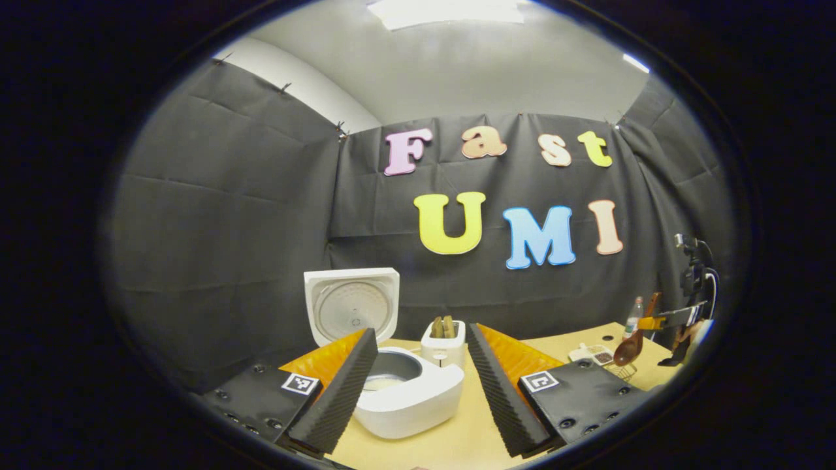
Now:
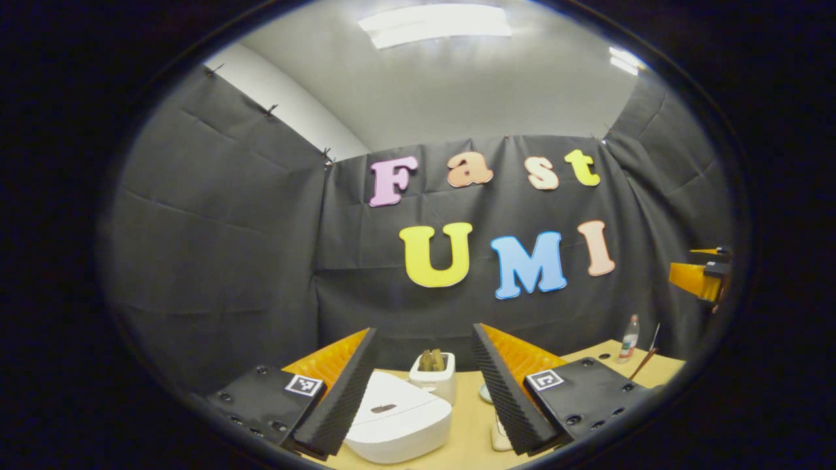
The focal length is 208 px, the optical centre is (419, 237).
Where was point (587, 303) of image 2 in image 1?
[594, 281]
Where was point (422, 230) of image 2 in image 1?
[436, 198]
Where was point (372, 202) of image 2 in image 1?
[387, 171]
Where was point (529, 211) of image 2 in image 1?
[541, 185]
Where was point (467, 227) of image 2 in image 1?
[481, 197]
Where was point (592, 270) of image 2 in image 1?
[600, 248]
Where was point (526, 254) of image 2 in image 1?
[537, 227]
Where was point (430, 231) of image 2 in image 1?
[444, 199]
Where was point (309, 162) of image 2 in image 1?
[323, 134]
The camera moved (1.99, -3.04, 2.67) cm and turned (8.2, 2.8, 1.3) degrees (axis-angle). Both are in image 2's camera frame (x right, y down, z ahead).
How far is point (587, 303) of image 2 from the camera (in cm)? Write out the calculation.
Match in image 1: (594, 281)
Lens distortion: too large to triangulate
Depth by eye ≈ 68.8 cm
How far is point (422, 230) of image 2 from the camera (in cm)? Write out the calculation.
Match in image 1: (436, 198)
Lens distortion: small
Without the rotation = (436, 198) rotated by (-8.2, -2.8, -1.3) degrees = (425, 228)
Parallax in x = 425 − 422 = 3 px, too small to triangulate
Depth by eye ≈ 104.8 cm
